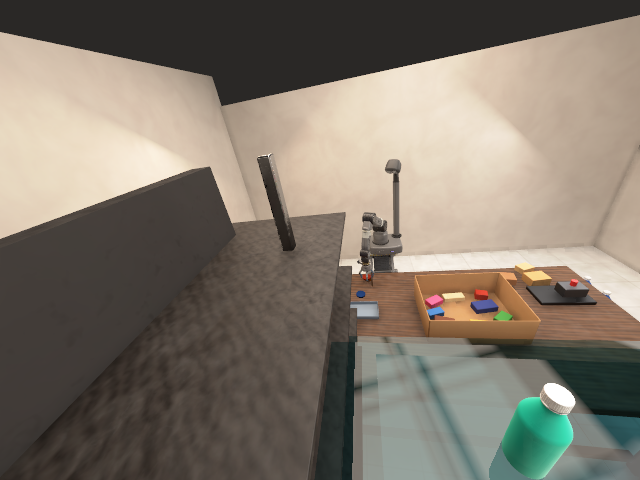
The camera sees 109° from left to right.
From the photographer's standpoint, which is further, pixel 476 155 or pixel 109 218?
pixel 476 155

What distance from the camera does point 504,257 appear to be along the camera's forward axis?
2948 millimetres

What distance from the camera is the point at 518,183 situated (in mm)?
2642

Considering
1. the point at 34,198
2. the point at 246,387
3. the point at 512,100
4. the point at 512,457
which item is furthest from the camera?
the point at 512,100

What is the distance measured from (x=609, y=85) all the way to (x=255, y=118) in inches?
137.25

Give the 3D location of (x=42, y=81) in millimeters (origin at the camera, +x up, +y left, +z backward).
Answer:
(831, 1456, -1207)

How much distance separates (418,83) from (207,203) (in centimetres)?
244.9

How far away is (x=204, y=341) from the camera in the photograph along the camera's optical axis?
607 mm

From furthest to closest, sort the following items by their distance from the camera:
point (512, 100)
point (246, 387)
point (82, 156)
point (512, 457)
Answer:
point (512, 100) → point (82, 156) → point (246, 387) → point (512, 457)

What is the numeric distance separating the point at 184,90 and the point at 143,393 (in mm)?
2592

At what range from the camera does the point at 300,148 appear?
2.810m

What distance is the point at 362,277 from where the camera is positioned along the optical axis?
189.4 centimetres

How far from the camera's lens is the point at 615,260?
2.597 m

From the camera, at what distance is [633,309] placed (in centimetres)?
206.0

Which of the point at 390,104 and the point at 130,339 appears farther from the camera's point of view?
the point at 390,104

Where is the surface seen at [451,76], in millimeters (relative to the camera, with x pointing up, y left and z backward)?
(1607, -1293, -2262)

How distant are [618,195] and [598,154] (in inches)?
22.58

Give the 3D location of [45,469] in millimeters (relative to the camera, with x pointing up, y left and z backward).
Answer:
(-409, 490, -411)

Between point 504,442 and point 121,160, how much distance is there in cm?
222.1

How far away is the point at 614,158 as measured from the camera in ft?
7.847

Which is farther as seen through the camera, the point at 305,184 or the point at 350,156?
the point at 305,184

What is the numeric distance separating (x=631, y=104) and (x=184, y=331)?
395.6 centimetres

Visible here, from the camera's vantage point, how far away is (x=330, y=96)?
8.191 ft
